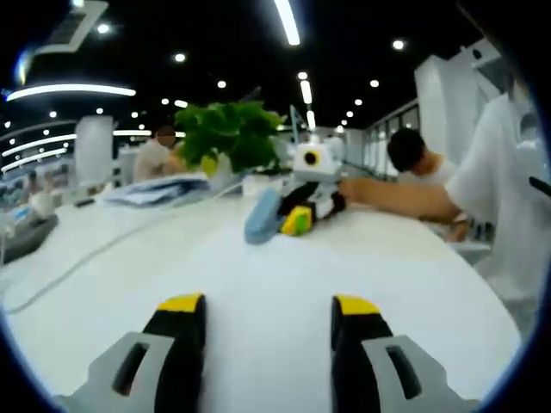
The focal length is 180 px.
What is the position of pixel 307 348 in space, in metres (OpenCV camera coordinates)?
(0.018, 0.076, 0.082)

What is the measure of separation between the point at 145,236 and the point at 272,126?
41.6 centimetres

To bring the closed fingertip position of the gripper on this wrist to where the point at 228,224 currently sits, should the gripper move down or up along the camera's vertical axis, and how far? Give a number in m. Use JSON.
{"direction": "up", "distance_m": 0.033}

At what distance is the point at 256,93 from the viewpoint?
1.500 metres

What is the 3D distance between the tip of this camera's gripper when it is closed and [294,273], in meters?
0.039

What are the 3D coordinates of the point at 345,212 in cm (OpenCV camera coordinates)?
(13.6, 0.0, 34.1)

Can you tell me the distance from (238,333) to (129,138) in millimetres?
6267

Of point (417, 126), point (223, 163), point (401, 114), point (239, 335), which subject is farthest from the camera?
point (401, 114)

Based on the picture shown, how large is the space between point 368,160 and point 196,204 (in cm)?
619.9

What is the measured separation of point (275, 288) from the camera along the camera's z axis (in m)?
0.137

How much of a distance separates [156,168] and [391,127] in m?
5.297

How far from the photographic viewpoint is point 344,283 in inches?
5.50

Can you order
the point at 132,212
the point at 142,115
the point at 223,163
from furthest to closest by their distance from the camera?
the point at 142,115, the point at 223,163, the point at 132,212

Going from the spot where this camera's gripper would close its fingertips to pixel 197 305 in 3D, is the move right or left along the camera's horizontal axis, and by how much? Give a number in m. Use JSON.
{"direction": "left", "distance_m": 0.043}

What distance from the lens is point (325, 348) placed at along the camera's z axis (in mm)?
81

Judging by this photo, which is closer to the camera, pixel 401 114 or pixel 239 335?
pixel 239 335

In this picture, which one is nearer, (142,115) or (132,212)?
(132,212)

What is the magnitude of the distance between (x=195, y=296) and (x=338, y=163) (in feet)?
0.926

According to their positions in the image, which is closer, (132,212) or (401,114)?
(132,212)

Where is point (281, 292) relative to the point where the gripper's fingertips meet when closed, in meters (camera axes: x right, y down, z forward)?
(0.007, 0.011, 0.007)

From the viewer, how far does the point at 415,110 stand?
8.733 ft

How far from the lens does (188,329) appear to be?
0.213 ft

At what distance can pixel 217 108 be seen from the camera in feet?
1.291

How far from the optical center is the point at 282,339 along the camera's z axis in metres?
0.089

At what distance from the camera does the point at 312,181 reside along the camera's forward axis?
11.98 inches

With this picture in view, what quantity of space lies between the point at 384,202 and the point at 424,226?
10.3cm

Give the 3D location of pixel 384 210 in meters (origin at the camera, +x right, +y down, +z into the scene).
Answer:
(0.235, -0.006, 0.350)
